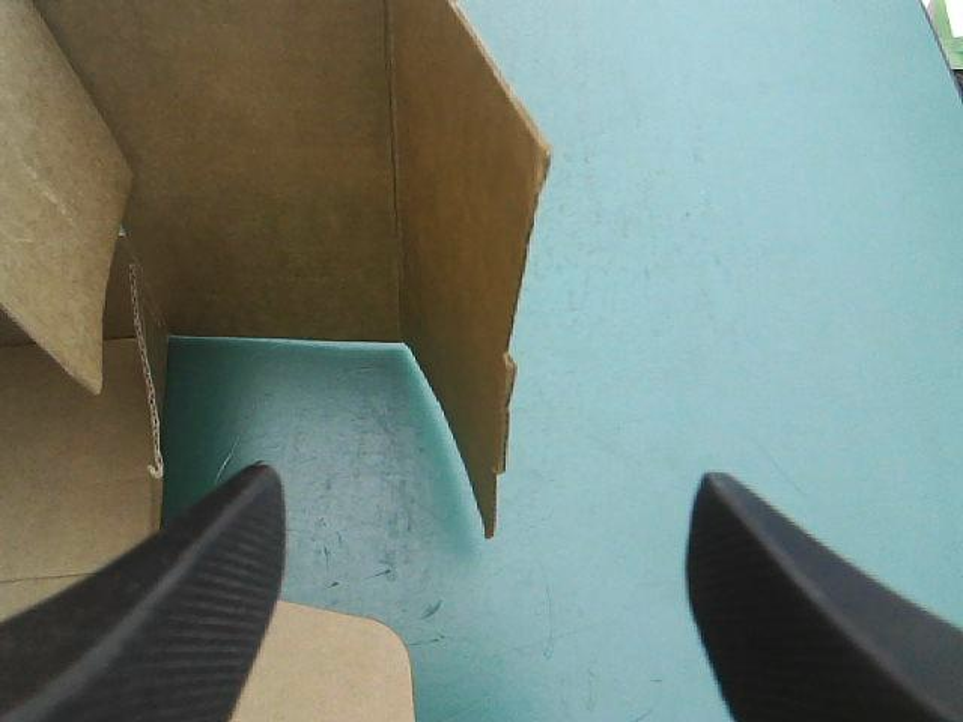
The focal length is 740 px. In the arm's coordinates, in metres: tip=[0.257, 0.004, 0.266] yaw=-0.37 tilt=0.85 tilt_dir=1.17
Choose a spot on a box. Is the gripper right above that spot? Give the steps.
Box: pixel (322, 169)
Spot straight below the gripper: (456, 634)
Error right in the picture ≈ -0.052 m
Error up in the picture ≈ 0.131 m
Picture right, in the arm's axes = (cos(yaw), sin(yaw)) = (cos(-0.37), sin(-0.37)) = (0.932, -0.362)
Picture up, in the arm's axes = (-sin(yaw), cos(yaw)) = (0.362, 0.932)
Move = error right × picture right + error up × picture up = -0.052 × (0.932, -0.362) + 0.131 × (0.362, 0.932) = (-0.001, 0.141) m
Goal = tip + move = (0.257, 0.004) + (-0.001, 0.141) = (0.256, 0.145) m
Length of the move = √((-0.001)² + 0.141²) = 0.141 m
Lined up (within 0.02 m)? 0.141 ≥ 0.02, so no
